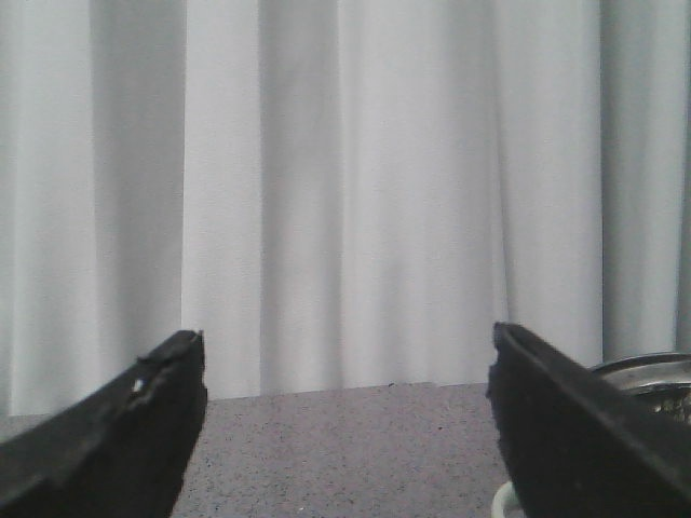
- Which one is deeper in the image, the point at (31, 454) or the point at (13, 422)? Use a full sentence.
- In terms of distance to the camera, between the point at (13, 422) and the point at (31, 454) the larger belongs to the point at (13, 422).
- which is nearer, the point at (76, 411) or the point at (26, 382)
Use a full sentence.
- Comparing the point at (76, 411) with the point at (26, 382), the nearer to the camera is the point at (76, 411).
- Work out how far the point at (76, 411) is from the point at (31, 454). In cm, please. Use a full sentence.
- The 3D distance between the point at (76, 411) and the point at (31, 454) comes to 1.0 cm.
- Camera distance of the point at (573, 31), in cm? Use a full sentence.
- The photo places the point at (573, 31) at a depth of 57.7 cm.
